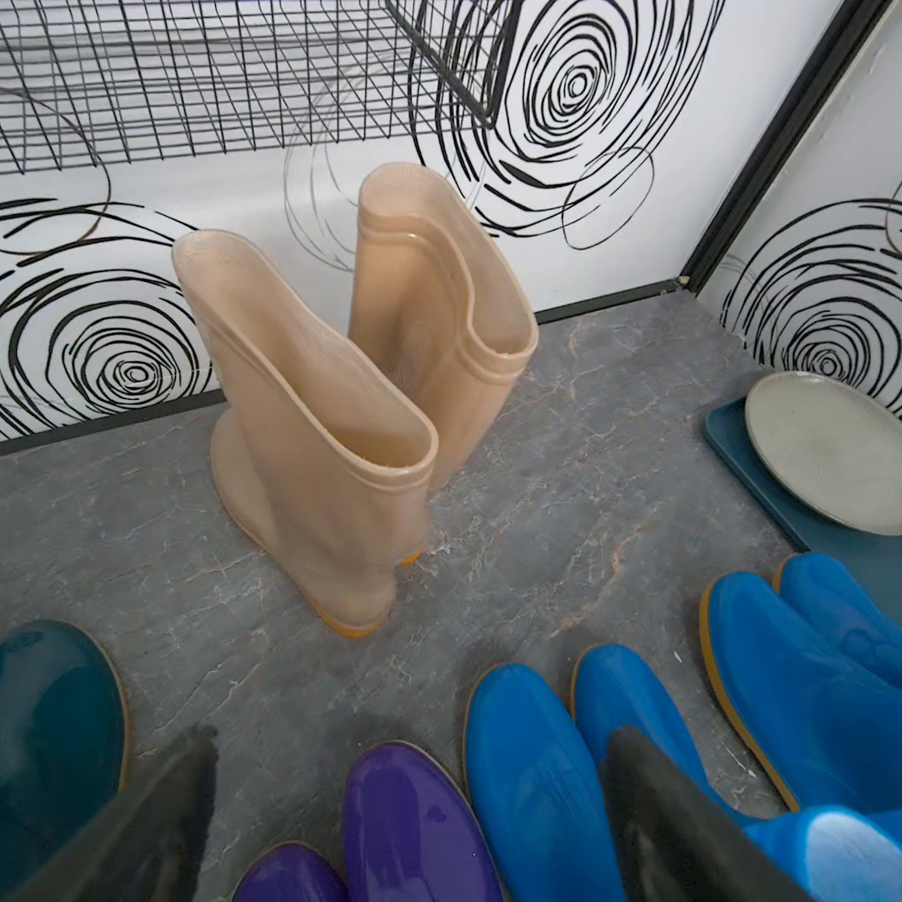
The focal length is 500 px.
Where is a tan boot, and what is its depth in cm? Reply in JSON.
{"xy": [415, 292], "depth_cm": 29.8}
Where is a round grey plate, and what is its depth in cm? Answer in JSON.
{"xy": [841, 452], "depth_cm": 56.9}
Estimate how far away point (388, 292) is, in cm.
30.7
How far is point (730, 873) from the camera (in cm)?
6.1
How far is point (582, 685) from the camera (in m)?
0.39
